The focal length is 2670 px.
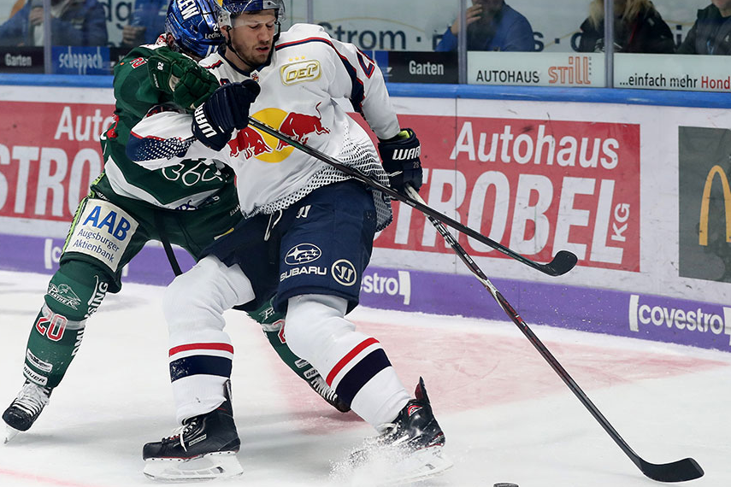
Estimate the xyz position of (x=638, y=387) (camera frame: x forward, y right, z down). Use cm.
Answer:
(886, 90, 48)

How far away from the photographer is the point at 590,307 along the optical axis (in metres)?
10.5

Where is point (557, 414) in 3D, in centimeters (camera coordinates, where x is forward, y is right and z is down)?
(823, 59, 53)

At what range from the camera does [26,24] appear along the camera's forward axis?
14.1m

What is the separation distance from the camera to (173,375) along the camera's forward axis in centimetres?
690

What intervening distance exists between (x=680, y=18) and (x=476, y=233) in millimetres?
3190

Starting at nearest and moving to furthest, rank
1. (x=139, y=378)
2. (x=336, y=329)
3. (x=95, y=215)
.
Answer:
1. (x=336, y=329)
2. (x=95, y=215)
3. (x=139, y=378)

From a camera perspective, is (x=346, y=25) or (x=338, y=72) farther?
(x=346, y=25)

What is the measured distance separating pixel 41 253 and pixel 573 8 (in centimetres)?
360

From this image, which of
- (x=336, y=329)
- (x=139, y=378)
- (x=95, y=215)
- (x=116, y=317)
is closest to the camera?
(x=336, y=329)

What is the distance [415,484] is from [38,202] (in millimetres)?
7050

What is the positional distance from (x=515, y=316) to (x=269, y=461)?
0.79 metres

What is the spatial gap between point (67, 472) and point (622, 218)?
3648mm

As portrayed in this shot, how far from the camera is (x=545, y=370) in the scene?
30.7ft

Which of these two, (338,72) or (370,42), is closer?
(338,72)

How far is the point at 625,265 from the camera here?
33.9 feet

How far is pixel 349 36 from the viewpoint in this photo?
1239cm

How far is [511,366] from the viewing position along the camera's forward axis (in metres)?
9.52

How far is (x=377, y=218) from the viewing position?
7.46 m

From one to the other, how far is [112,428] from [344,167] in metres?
1.45

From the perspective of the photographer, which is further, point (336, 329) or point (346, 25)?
point (346, 25)

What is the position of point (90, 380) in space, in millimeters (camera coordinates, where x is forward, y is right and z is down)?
(9316, -959, 478)

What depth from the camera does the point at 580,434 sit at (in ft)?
25.5
